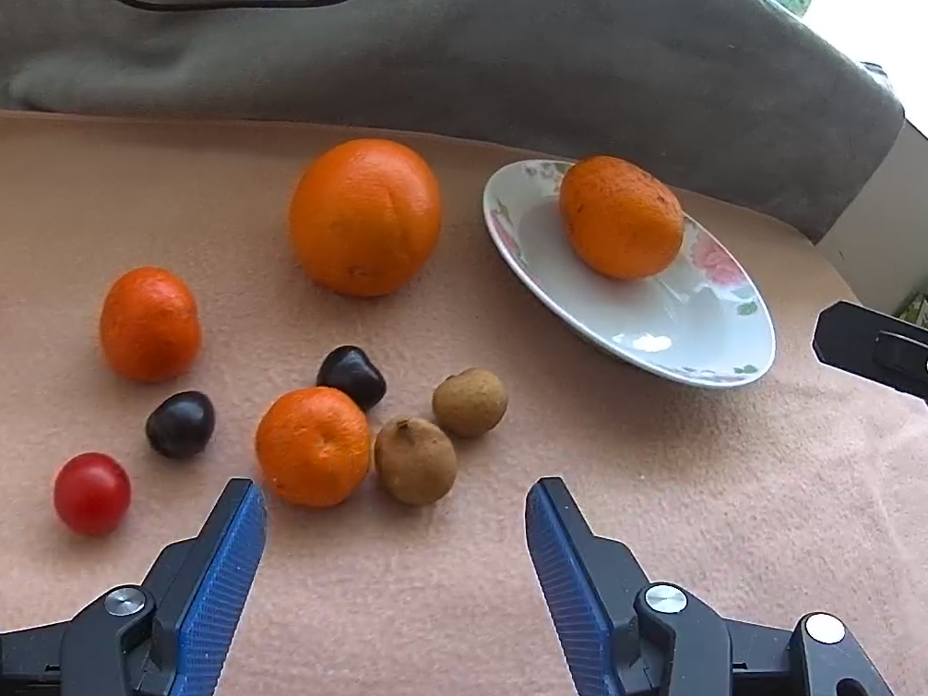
Which would hide a larger part of the camera image when carried close to the lens, the cherry tomato @ <94, 489> or the large orange @ <365, 206>?
the large orange
If a robot sorting these two by position mixed up its rule and ordered them left-to-right instead of right-to-left, which comes first, the large orange @ <365, 206> or the cherry tomato @ <94, 489>?
the cherry tomato
Scanning the image column by column from right to left, which do you reach first, the large orange @ <365, 206> or the cherry tomato @ <94, 489>?
the large orange
Is this statement false or true: the cherry tomato @ <94, 489> is smaller than the large orange @ <365, 206> in real life?
true
If this were one lens of a stereo pair, which would show the larger disparity between left and right images: the cherry tomato @ <94, 489> or the large orange @ <365, 206>?
the cherry tomato
First claim: the cherry tomato @ <94, 489> is closer to the camera than the large orange @ <365, 206>. Second claim: the large orange @ <365, 206> is closer to the camera than the cherry tomato @ <94, 489>. Which should be accepted, the second claim or the first claim?
the first claim
